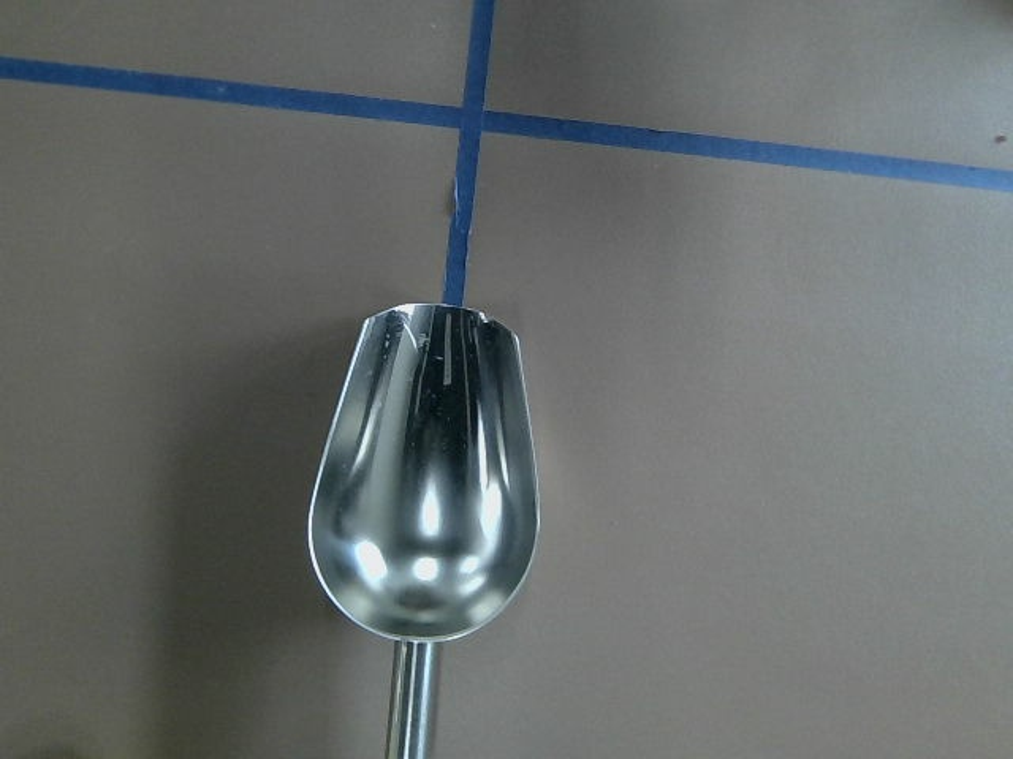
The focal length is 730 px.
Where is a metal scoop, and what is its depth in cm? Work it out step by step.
Location: (423, 513)
Opposite edges: (309, 532), (535, 532)
Size in pixels = 535 - 309 = 226 px
Real size ≈ 9.7 cm
Distance = focal length · real size / size in pixels = 730 · 9.7 / 226 = 31.3 cm
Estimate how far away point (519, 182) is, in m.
0.349
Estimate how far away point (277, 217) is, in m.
0.345
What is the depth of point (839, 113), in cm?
35.5
